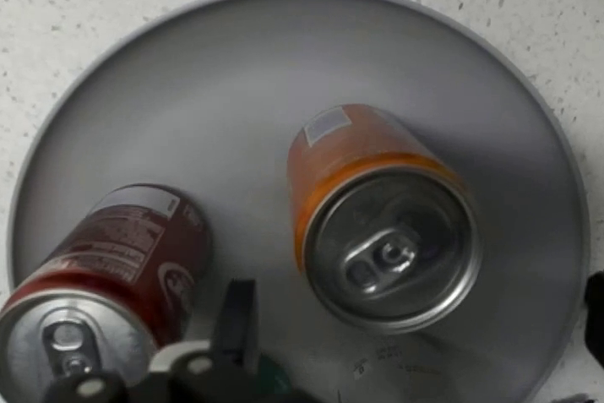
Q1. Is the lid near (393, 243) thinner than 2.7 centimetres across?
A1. No.

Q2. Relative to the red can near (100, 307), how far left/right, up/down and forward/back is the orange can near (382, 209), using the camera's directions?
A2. 8.2 centimetres right, 2.8 centimetres up, 0.7 centimetres back.

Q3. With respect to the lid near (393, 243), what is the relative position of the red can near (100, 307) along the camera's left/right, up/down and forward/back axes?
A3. 8.6 centimetres left, 1.9 centimetres down, 0.4 centimetres forward.

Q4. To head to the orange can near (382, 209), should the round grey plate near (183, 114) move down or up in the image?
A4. Down.

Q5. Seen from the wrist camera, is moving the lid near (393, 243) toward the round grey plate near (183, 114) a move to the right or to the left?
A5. Left.

